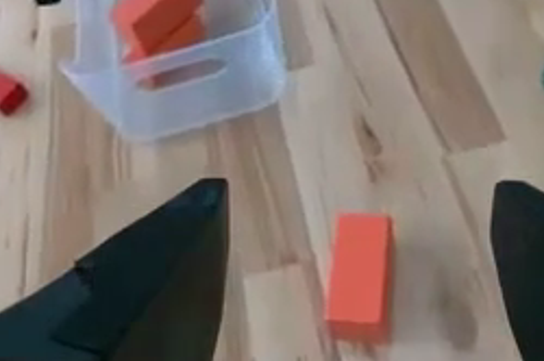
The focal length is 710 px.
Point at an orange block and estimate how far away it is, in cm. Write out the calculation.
Pixel: (360, 270)
Endpoints: (355, 342), (364, 214)
Span in pixels = sqrt((364 - 355)**2 + (342 - 214)**2) = 128 px
Real span ~ 6.6 cm
Distance = focal length * real span / span in pixels = 710 * 6.6 / 128 = 36.6 cm
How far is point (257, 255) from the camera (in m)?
0.41
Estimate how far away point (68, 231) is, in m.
0.45
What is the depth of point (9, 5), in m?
0.60
